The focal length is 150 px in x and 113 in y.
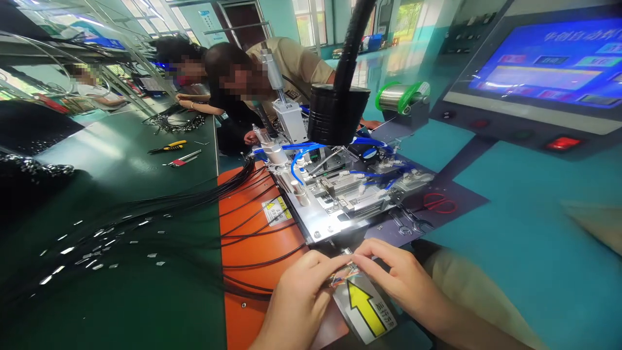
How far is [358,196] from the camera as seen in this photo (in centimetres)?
30.8

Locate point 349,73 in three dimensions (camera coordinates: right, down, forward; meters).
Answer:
(0.023, -0.088, 0.099)

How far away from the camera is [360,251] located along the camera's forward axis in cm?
19.6

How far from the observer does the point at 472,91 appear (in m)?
0.259

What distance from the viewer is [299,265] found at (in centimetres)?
18.1

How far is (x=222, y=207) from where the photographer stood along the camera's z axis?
0.381 meters

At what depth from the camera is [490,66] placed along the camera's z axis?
232 millimetres

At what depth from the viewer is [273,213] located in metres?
0.342

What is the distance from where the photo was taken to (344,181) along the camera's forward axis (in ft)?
1.162

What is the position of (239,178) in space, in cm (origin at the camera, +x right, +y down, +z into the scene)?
(-21.1, 0.9, 44.1)

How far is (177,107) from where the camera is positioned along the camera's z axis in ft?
4.433

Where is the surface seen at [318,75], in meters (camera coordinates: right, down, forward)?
(0.020, -0.539, 0.618)
